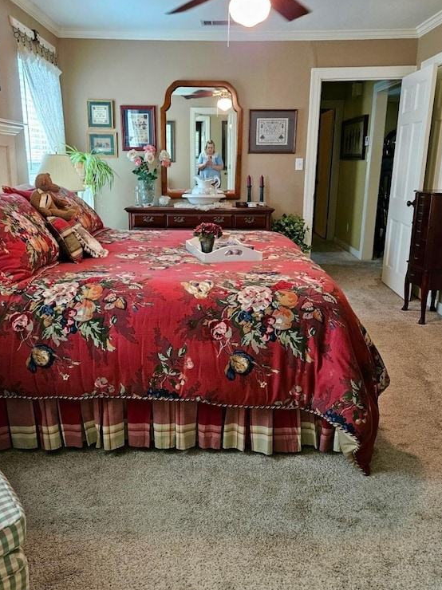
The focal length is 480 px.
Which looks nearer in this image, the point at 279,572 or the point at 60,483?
the point at 279,572

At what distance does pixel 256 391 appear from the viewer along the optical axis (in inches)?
75.0

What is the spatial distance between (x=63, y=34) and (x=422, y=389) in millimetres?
4481

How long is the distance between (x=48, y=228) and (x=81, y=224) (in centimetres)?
40

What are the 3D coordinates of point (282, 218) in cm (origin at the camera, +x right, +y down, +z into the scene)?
(64, -80, 494)

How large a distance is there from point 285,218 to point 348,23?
1.82m

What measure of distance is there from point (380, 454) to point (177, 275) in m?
1.19

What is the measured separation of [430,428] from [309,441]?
26.1 inches

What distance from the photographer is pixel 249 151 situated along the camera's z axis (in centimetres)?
491

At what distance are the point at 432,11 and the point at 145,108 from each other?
8.89 ft

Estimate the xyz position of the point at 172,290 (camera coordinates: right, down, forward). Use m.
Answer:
(-0.20, -0.02, 1.94)

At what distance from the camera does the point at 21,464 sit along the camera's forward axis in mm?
1987

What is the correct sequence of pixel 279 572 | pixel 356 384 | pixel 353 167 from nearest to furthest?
pixel 279 572, pixel 356 384, pixel 353 167

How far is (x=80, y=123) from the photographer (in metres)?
4.89

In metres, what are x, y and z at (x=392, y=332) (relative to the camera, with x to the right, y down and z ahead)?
(1.31, 0.29, 3.63)

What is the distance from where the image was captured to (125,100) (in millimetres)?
4837

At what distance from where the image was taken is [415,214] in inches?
158

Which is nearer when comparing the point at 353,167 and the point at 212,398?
the point at 212,398

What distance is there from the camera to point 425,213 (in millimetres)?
3806

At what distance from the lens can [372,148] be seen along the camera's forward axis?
5.98m

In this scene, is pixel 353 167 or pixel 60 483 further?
pixel 353 167

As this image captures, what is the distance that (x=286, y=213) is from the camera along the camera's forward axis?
5.06 meters

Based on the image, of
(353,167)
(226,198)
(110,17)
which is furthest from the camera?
(353,167)
